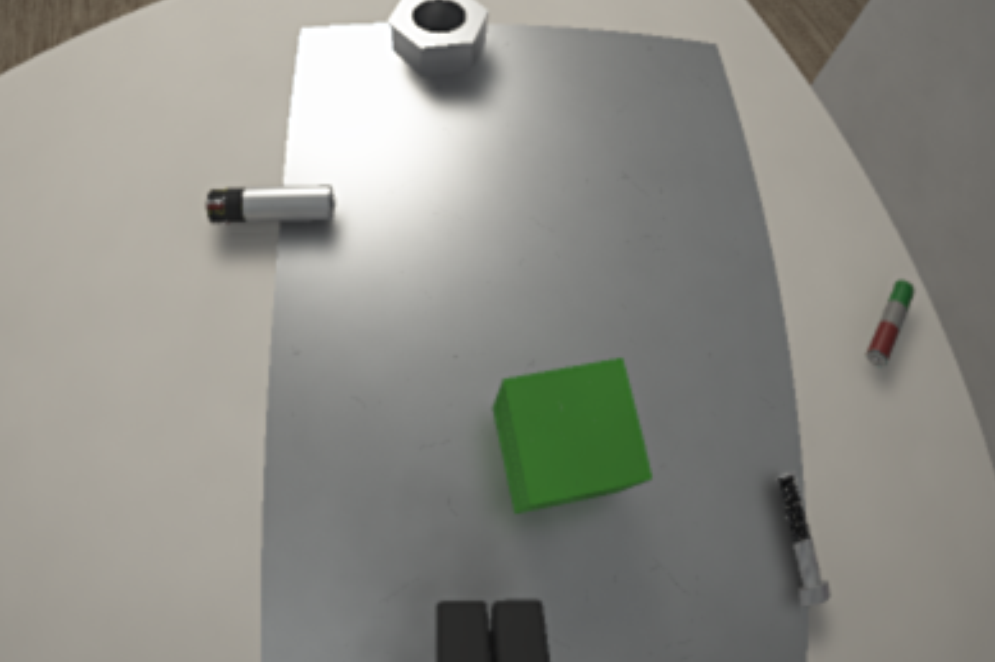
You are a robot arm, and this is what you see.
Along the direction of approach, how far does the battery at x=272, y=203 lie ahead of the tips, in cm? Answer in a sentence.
The battery at x=272, y=203 lies ahead of the gripper tips, along the gripper axis, by 17.1cm.

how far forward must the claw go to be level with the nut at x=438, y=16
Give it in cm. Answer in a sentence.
The fingertips would draw level with the nut at x=438, y=16 after a forward move of 25.5cm.

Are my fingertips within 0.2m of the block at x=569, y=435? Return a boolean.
True

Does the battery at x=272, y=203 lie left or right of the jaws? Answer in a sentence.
In the photo, the battery at x=272, y=203 is found to the left of the gripper.

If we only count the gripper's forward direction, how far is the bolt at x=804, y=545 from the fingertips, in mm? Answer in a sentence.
Along where the gripper points, the separation between its tips and the bolt at x=804, y=545 is 71mm.

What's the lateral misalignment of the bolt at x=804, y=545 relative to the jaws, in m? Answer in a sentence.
Relative to the jaws, the side-to-side position of the bolt at x=804, y=545 is 0.130m to the right.

